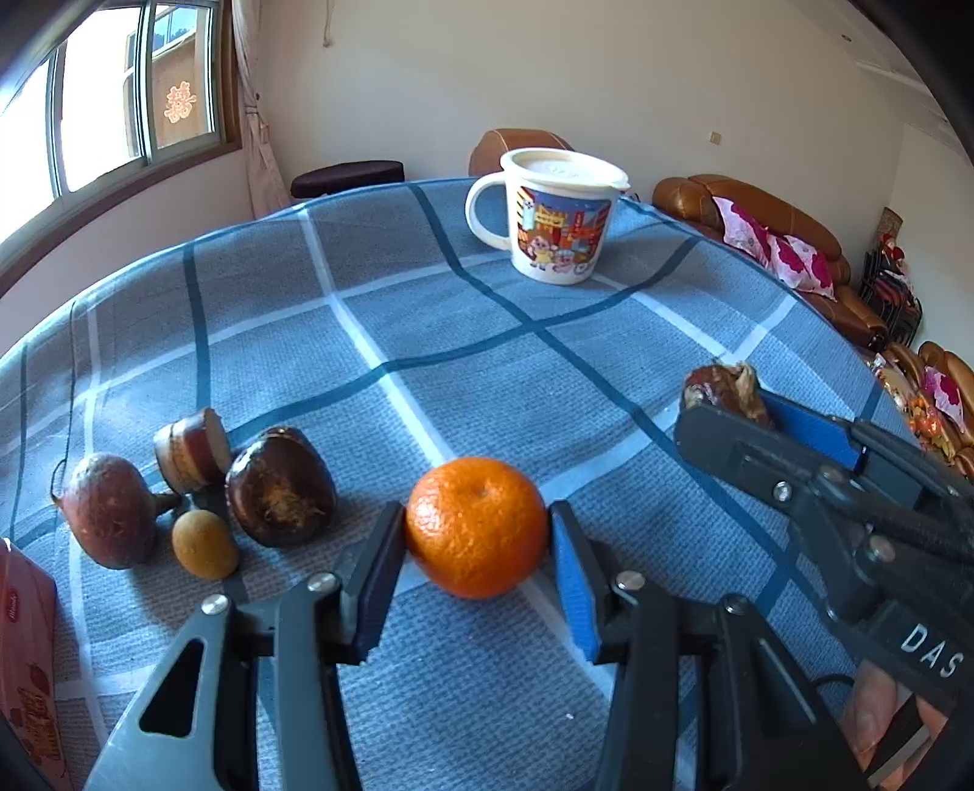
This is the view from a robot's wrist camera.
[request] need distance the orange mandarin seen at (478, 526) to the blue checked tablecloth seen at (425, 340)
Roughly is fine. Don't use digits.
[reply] six inches
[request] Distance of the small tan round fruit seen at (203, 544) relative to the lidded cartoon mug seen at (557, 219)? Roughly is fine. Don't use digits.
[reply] eleven inches
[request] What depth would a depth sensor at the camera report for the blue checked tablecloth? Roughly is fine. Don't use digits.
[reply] nine inches
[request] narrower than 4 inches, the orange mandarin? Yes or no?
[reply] yes
